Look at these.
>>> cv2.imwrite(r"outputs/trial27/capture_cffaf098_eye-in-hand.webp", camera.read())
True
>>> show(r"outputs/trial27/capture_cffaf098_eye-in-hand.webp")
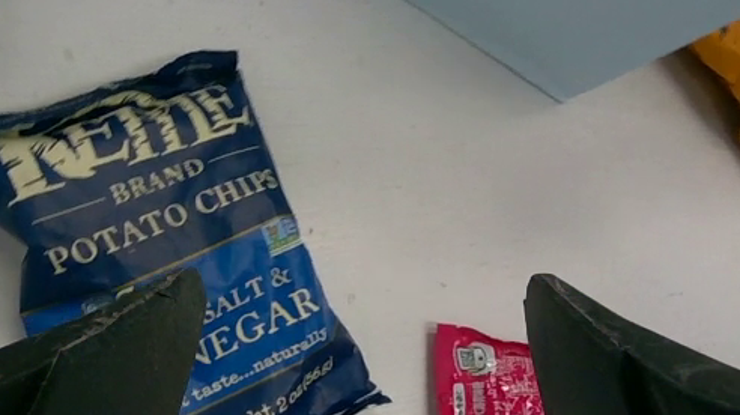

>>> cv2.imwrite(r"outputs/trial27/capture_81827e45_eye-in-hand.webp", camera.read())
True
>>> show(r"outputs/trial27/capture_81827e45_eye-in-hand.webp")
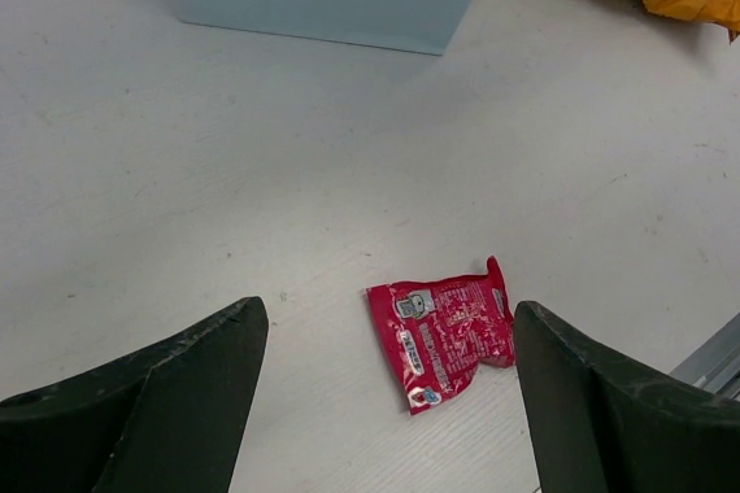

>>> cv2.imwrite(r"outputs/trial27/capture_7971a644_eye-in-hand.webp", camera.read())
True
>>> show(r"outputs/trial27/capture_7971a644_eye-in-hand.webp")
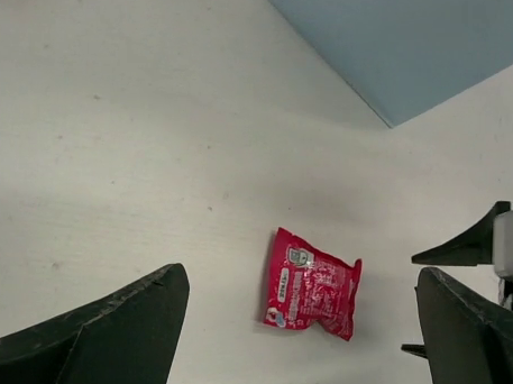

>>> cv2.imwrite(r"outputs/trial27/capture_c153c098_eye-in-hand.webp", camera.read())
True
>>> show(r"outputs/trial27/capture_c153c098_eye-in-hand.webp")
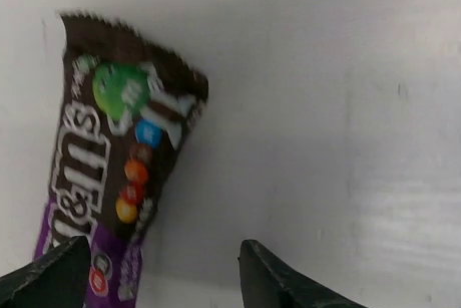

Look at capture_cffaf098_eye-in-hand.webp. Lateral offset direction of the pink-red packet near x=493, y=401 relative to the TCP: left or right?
right
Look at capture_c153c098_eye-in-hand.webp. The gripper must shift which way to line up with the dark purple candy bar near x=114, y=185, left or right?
left
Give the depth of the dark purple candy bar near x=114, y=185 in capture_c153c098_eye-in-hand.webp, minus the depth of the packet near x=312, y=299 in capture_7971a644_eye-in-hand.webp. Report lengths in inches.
-10.4 in
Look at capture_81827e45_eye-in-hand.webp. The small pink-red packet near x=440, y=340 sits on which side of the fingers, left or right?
right
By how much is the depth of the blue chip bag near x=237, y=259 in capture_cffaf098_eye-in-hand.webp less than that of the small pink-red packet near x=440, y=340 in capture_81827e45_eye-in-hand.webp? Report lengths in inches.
3.1 in
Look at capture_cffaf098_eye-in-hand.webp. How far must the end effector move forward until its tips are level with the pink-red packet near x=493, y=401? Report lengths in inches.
2.4 in
